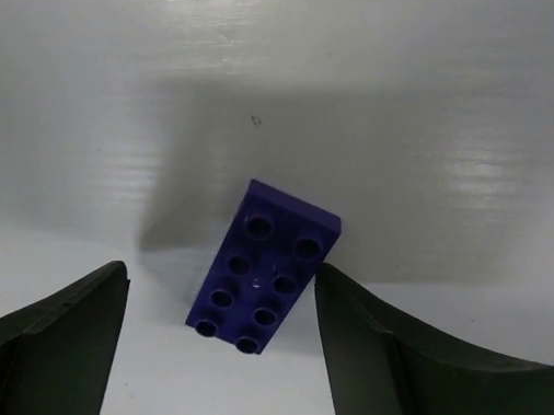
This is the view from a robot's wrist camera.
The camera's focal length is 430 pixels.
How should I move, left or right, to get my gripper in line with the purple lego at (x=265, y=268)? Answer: right
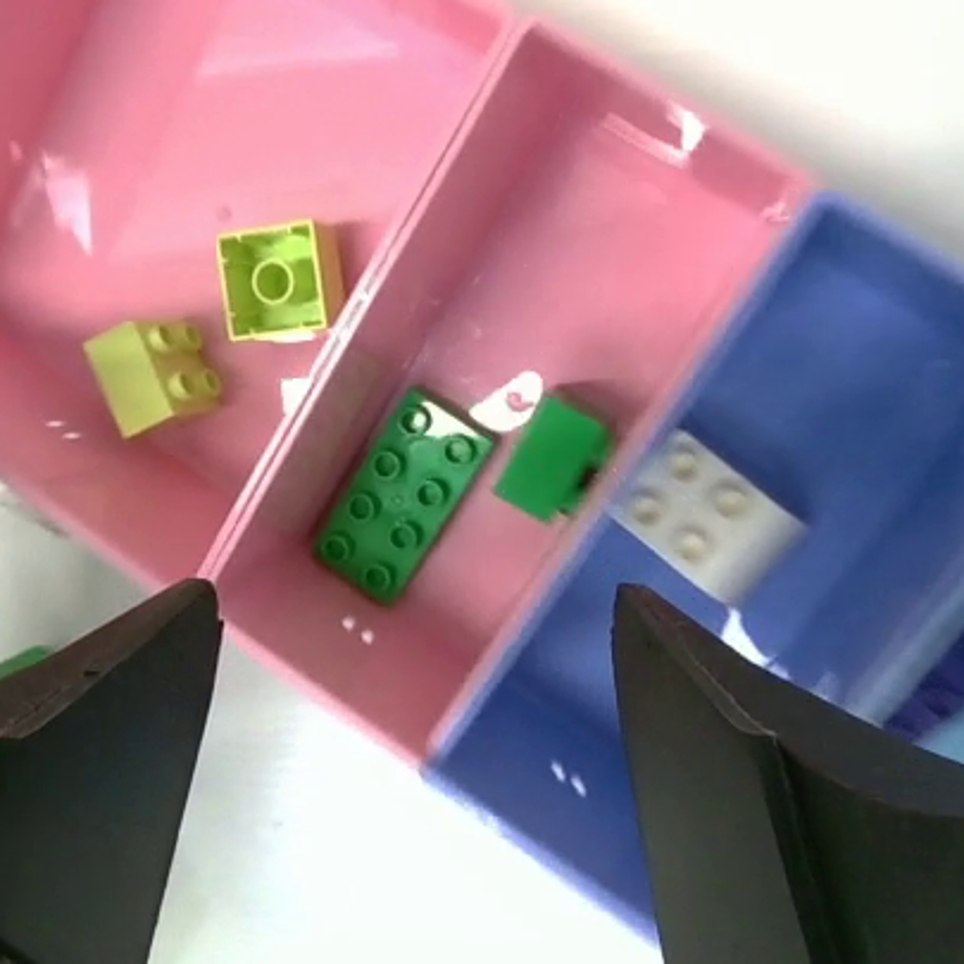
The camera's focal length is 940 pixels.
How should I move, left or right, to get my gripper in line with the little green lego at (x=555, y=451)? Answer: right
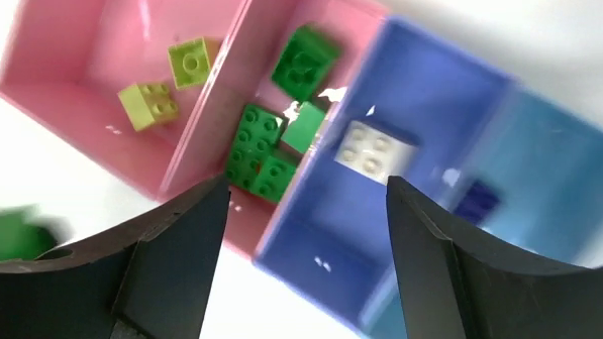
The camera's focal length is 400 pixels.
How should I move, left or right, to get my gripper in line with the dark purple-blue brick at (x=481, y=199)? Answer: right
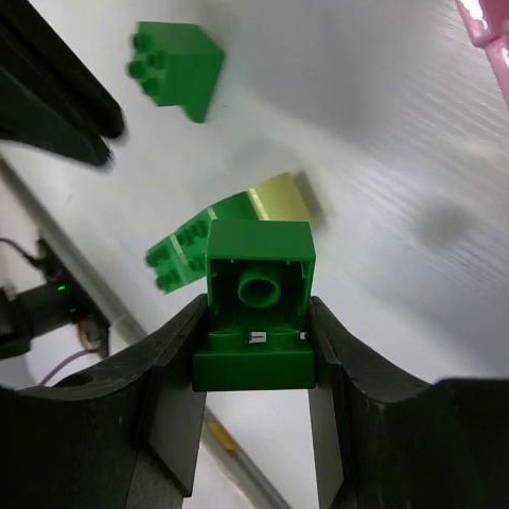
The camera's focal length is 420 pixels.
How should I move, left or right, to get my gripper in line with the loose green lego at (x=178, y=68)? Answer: left
